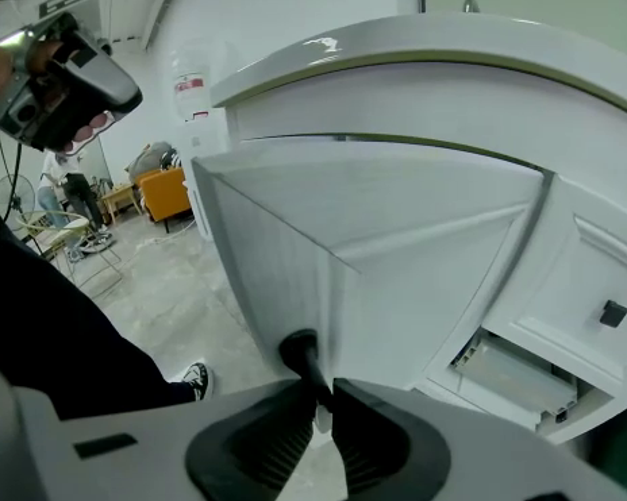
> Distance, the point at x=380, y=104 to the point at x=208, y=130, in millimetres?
1431 mm
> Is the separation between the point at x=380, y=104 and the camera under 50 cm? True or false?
True
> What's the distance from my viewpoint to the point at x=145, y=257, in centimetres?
141.2 cm
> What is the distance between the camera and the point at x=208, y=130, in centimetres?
124.2 cm
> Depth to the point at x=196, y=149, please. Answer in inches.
48.9 in
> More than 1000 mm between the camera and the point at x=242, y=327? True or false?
False
